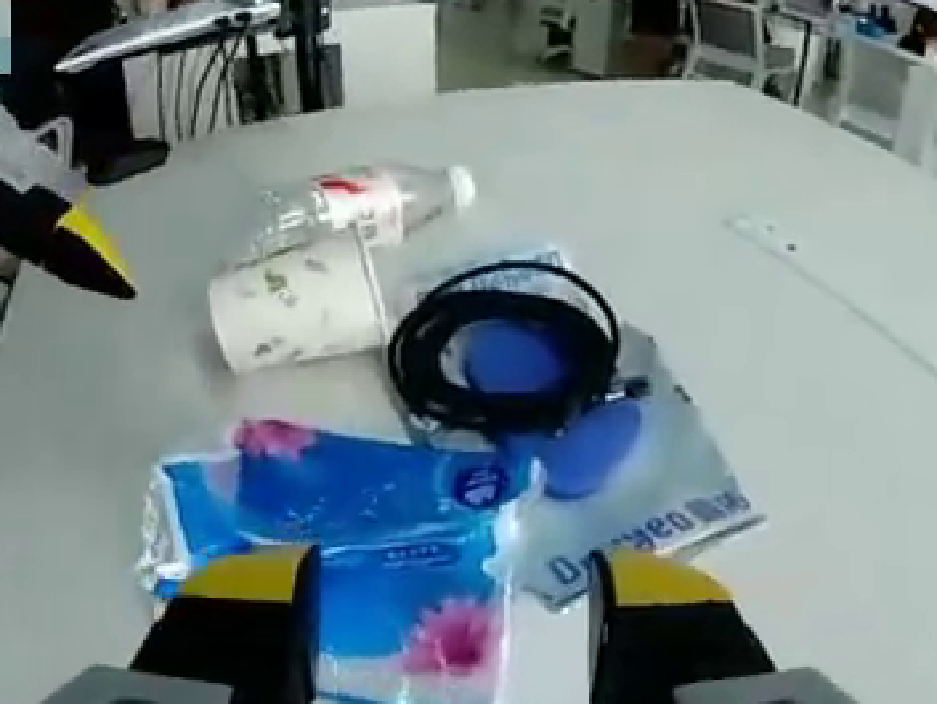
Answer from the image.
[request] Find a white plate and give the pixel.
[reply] The camera can't see the white plate from here.
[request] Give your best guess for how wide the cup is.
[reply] ~53 millimetres.
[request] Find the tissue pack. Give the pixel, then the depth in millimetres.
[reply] (341, 553), 167 millimetres
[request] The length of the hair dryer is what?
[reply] I can't tell, because I don't see any hair dryer.
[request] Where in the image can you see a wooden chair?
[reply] I can't tell, because I don't see any wooden chair.
